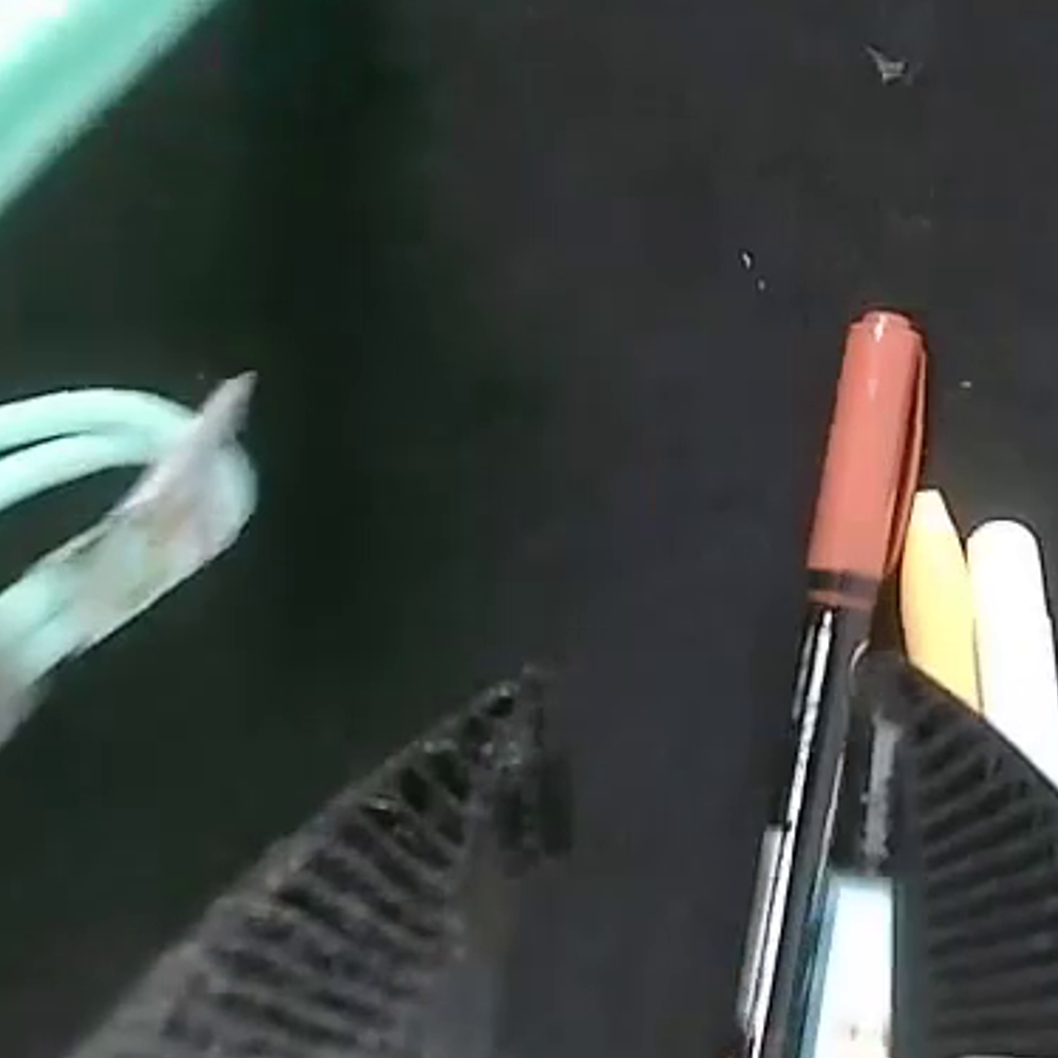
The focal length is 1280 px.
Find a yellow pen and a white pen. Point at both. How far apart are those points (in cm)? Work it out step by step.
Yellow pen: at (934, 603), depth ≈ 20.1 cm
White pen: at (1014, 629), depth ≈ 20.0 cm
Gap in the image plane ≈ 1.3 cm
Depth gap = 20.1 - 20.0 = 0.1 cm
Distance = sqrt(gap in the image plane^2 + depth gap^2) = sqrt(1.3^2 + 0.1^2) = 1.3 cm
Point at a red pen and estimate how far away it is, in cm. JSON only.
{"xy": [864, 487], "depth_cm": 19.8}
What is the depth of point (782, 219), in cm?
21.0
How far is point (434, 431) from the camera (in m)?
0.203
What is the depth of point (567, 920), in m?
0.199
